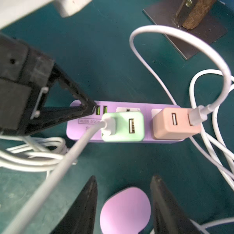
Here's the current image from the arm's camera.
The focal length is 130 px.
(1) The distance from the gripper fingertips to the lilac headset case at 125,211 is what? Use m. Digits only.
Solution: 0.086
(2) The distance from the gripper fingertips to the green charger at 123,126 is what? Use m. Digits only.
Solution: 0.048
